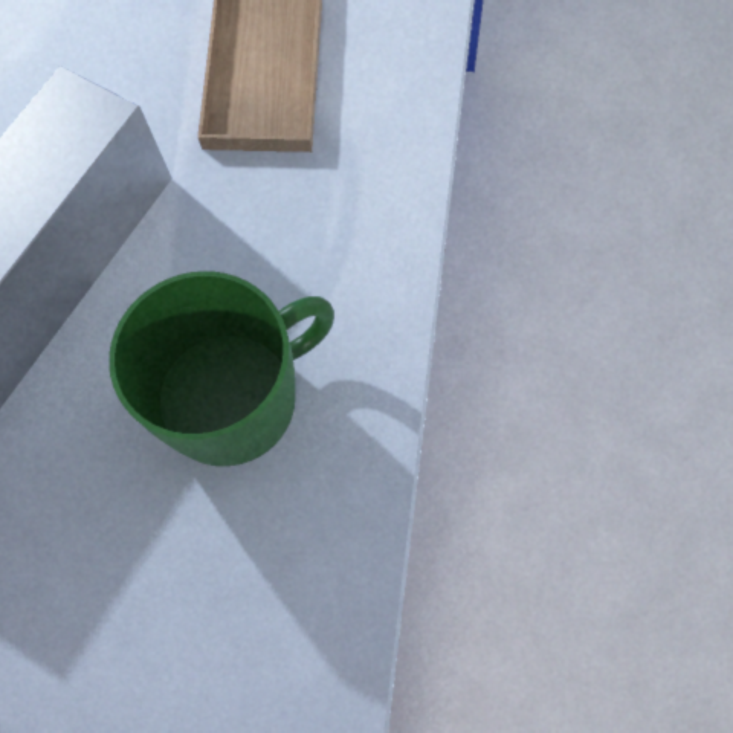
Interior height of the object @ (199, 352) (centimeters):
6.7
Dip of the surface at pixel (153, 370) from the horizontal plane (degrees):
85
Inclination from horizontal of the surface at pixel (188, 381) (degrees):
0
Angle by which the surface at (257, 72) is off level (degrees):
0
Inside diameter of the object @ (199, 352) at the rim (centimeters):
7.7
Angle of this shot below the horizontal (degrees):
70
